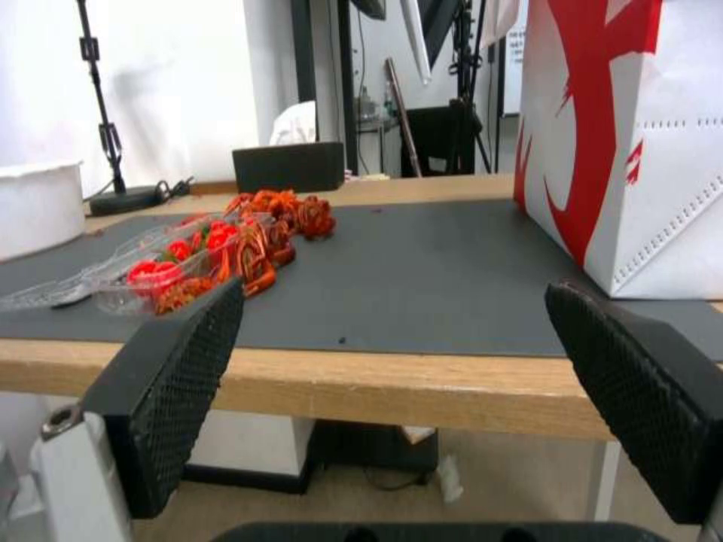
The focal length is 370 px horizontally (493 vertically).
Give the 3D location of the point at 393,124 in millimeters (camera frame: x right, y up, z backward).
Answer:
(199, 699, -2324)

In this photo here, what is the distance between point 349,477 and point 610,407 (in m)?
1.217

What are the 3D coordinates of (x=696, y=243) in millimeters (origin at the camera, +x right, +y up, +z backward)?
(235, 15, -256)

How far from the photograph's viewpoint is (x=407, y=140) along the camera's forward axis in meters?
2.600

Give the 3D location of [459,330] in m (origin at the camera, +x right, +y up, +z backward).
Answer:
(0.069, -0.032, -0.263)

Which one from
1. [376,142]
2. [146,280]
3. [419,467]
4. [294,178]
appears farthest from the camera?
[376,142]

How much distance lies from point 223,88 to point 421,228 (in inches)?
24.13

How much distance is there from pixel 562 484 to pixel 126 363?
4.372 ft

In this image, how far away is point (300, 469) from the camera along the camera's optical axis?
3.861ft

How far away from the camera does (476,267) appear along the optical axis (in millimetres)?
356

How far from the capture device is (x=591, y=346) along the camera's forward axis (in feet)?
0.320

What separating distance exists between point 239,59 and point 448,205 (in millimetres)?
571

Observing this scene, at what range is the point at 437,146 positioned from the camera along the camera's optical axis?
8.591ft

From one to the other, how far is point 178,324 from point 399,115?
2663 millimetres

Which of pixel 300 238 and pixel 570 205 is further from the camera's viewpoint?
pixel 300 238

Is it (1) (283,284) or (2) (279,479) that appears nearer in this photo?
(1) (283,284)

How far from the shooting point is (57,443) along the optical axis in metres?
0.063

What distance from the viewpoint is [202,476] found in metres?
1.243

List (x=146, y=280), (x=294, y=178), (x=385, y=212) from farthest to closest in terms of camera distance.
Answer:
(x=294, y=178), (x=385, y=212), (x=146, y=280)

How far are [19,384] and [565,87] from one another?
1.616 feet

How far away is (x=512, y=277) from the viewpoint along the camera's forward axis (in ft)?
1.074

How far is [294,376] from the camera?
23.8cm

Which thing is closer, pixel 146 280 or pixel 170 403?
pixel 170 403
